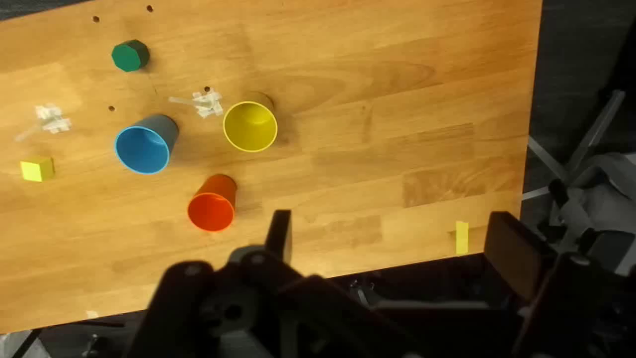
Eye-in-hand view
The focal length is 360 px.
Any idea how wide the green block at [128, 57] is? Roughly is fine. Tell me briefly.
50 millimeters
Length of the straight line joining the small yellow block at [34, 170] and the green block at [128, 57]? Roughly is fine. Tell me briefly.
I get 276 millimeters.
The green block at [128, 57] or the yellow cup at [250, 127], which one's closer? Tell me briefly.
Looks like the green block.
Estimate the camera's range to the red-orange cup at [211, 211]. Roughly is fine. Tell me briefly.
The camera is 631 millimeters from the red-orange cup at [211, 211].
